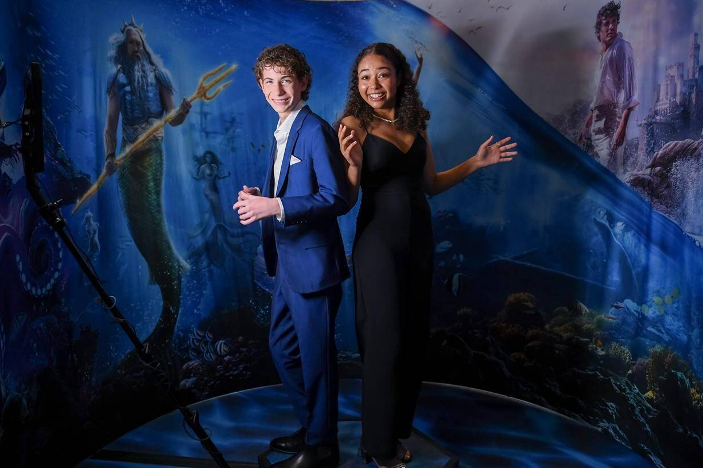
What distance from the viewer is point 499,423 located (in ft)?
10.5

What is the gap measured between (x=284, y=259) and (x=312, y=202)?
0.34 metres

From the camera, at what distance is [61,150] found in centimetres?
257

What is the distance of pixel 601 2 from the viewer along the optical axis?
2.92 meters

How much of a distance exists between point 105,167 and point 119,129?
22 cm

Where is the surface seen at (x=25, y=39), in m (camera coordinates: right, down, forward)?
(-1.40, -0.84, 2.35)

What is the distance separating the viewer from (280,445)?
2689 millimetres

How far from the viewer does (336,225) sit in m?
2.42

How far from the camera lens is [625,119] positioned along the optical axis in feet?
9.28

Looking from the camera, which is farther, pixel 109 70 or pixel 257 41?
pixel 257 41

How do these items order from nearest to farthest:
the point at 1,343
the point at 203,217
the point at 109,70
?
the point at 1,343 → the point at 109,70 → the point at 203,217

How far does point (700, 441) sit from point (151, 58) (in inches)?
131

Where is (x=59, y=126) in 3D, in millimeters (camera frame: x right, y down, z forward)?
(-1369, -504, 2572)

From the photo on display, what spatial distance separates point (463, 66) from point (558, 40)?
1.88 feet

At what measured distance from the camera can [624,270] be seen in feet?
9.52

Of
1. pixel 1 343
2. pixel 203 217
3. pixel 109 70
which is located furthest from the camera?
pixel 203 217

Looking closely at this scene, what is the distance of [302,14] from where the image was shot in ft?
11.5

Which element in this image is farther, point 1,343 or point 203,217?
point 203,217

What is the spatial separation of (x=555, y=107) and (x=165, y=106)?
88.4 inches

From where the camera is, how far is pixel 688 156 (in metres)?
2.51

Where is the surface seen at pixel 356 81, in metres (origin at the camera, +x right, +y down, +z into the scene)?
(0.02, -0.69, 2.48)

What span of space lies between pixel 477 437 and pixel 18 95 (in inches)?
111

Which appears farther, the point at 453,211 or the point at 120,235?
the point at 453,211
